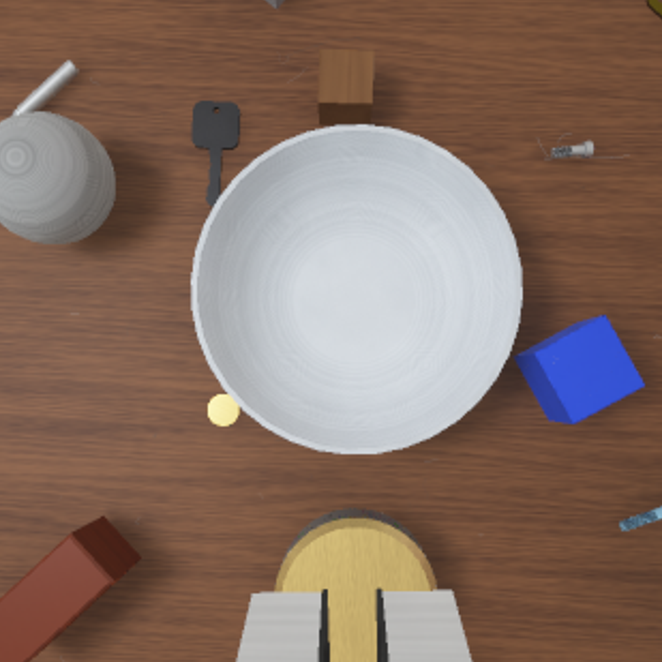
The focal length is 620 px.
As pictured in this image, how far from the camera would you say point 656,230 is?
35.8 centimetres

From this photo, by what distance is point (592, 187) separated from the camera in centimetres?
36.1

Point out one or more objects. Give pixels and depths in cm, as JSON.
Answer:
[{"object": "ball", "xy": [46, 178], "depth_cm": 30.5}, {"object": "can", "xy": [352, 579], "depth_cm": 31.0}, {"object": "coin", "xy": [223, 410], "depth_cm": 35.3}, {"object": "block", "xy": [579, 371], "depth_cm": 31.1}, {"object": "bowl", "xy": [356, 290], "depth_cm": 35.5}]

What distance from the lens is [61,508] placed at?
0.35 m

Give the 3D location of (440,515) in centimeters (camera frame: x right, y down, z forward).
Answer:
(6.2, 10.6, 34.6)

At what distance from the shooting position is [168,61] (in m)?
0.38

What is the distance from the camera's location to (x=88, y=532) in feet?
1.05

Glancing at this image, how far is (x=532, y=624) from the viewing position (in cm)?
33.9

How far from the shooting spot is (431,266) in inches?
13.89

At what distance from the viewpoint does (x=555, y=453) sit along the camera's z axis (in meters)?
0.35
